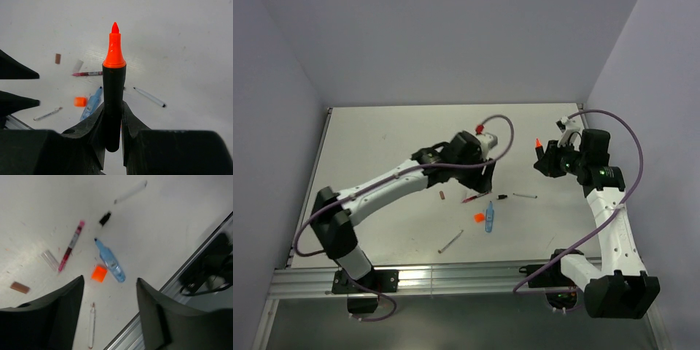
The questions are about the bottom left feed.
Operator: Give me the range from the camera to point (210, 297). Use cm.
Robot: Approx. 44.6 centimetres.
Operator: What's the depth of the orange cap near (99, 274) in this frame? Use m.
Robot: Approx. 0.314 metres.
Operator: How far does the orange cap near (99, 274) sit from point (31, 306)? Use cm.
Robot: Approx. 24.2 centimetres.
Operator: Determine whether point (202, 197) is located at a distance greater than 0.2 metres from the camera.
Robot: Yes.
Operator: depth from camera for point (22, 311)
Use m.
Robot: Approx. 0.060 metres.
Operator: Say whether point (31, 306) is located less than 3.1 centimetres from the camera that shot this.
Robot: No.
